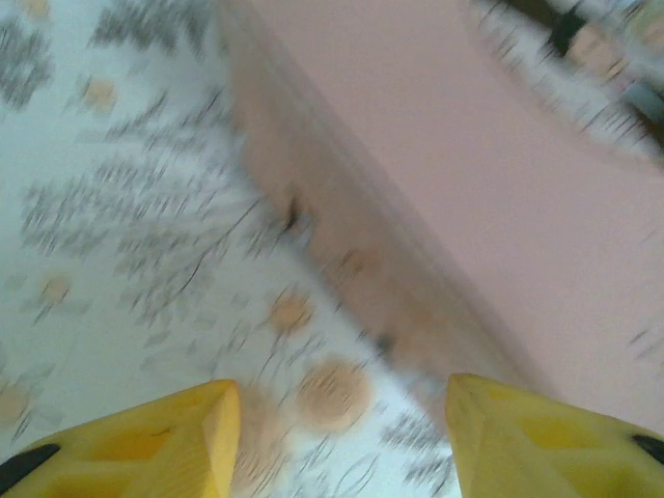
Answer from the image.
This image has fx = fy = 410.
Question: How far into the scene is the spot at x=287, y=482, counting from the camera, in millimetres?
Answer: 149 mm

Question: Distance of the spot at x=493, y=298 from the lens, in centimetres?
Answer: 9.5 cm

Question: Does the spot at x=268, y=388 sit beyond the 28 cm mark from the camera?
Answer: no

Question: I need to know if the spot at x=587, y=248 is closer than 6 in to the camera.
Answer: yes

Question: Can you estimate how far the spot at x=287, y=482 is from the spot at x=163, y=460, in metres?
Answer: 0.104 m

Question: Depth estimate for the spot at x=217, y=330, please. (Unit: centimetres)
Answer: 16.1 cm

